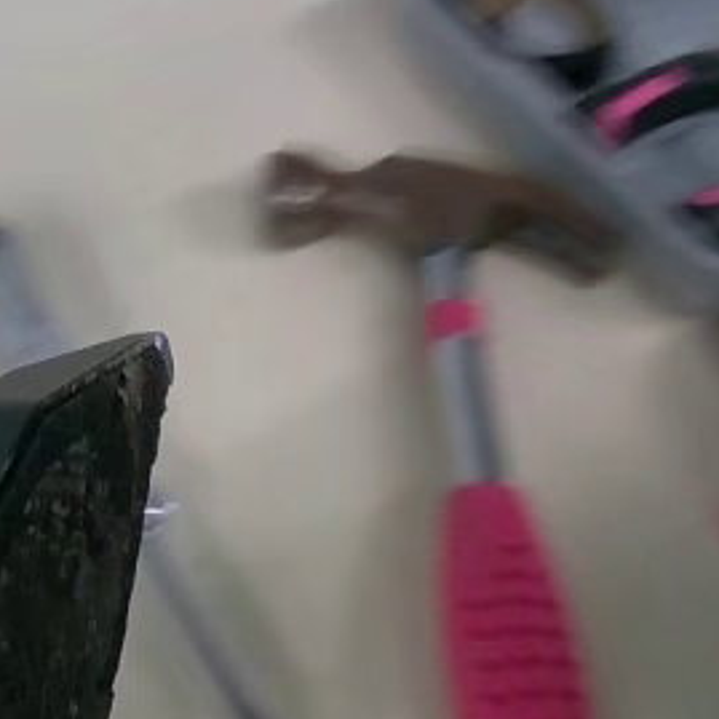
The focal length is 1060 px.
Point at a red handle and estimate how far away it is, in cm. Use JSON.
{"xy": [522, 709], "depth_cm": 14.2}
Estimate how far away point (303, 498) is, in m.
0.164
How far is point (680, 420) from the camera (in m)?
0.189
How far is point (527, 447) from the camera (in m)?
0.179
